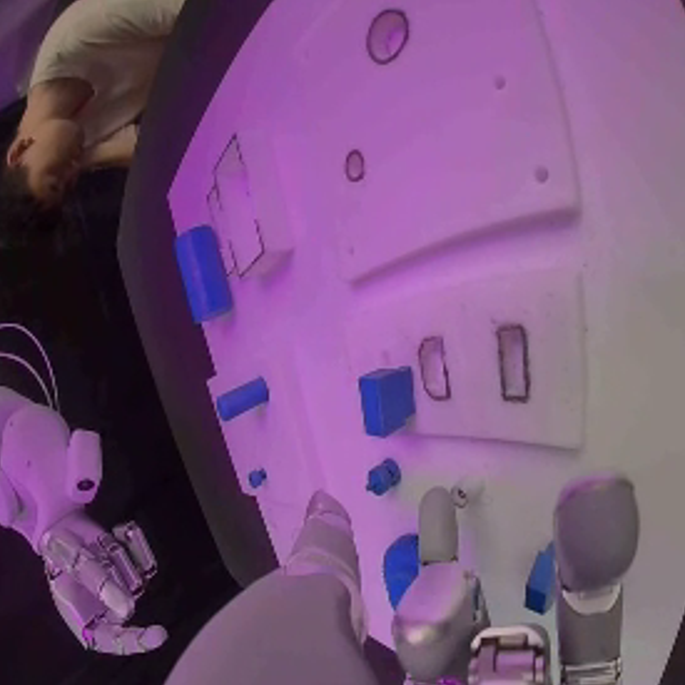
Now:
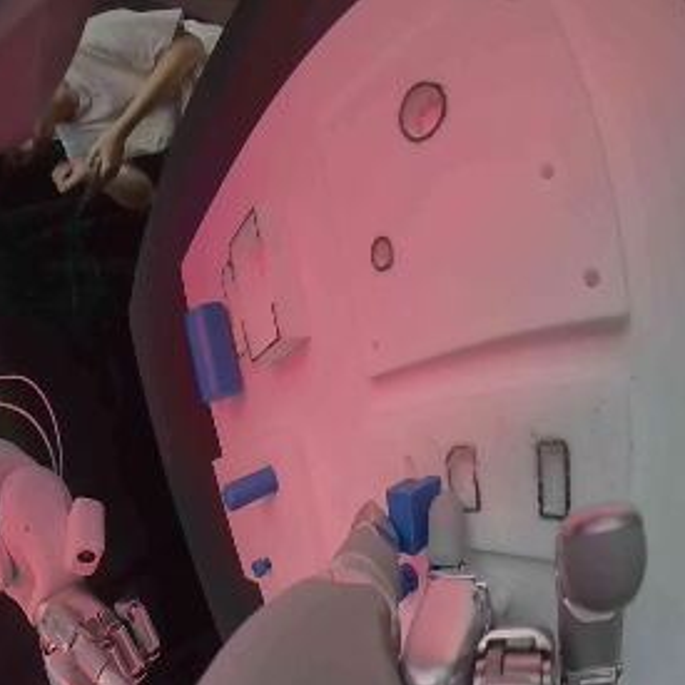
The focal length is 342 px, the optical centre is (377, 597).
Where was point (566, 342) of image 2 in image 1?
[524, 236]
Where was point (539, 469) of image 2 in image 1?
[500, 354]
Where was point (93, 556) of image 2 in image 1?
[92, 484]
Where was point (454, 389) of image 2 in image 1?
[424, 286]
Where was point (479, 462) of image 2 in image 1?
[447, 351]
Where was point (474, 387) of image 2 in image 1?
[442, 283]
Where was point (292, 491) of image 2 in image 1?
[282, 400]
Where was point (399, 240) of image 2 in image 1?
[370, 152]
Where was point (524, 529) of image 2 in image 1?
[490, 413]
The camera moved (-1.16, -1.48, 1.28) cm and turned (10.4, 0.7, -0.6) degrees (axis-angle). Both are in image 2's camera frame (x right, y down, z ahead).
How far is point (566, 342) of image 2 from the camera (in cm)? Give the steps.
Same point in image 1: (524, 236)
Lens distortion: too large to triangulate
Estimated depth ≈ 8.9 cm
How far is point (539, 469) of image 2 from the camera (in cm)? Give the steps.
Same point in image 1: (500, 354)
Lens distortion: too large to triangulate
Estimated depth ≈ 10.7 cm
